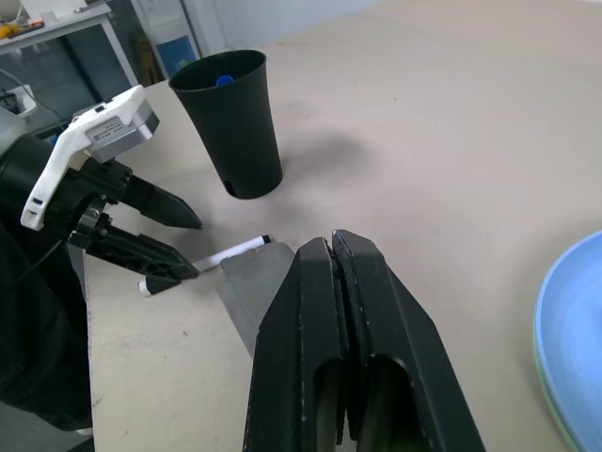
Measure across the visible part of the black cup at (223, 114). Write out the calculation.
Actual size ≈ 13.0 cm
Opposite edges: (215, 54), (235, 197)
Apparent size = √((235 − 215)² + (197 − 54)²) = 144 px
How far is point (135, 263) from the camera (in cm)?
26.5
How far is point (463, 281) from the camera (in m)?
0.237
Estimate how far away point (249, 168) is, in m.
0.329
